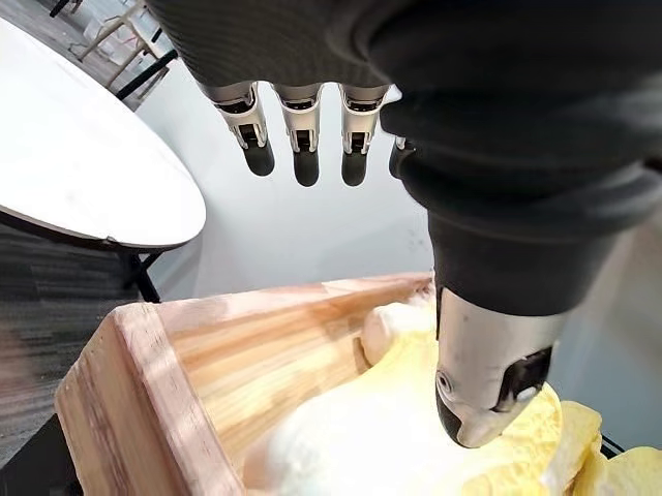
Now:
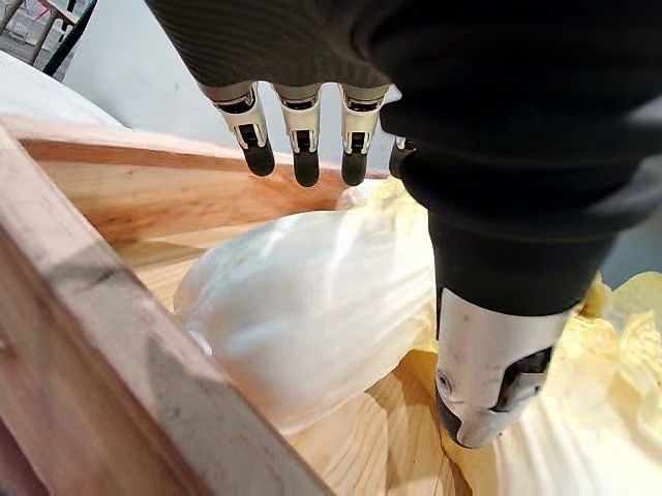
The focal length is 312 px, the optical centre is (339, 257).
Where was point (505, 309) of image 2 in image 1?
on the gripper
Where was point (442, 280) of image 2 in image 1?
on the gripper
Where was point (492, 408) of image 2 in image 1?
on the gripper
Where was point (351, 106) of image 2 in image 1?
on the gripper
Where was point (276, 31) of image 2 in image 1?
on the gripper
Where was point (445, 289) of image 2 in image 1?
on the gripper
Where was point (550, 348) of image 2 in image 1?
on the gripper
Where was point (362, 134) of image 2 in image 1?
on the gripper
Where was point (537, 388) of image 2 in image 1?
on the gripper
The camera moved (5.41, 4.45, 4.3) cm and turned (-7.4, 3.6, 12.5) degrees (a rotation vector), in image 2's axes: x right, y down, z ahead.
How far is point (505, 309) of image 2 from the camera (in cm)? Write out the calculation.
Match in image 1: it moves with the camera, so can't triangulate
Estimated depth ≈ 6.7 cm
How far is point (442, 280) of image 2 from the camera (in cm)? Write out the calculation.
Match in image 1: it moves with the camera, so can't triangulate
Estimated depth ≈ 7.6 cm
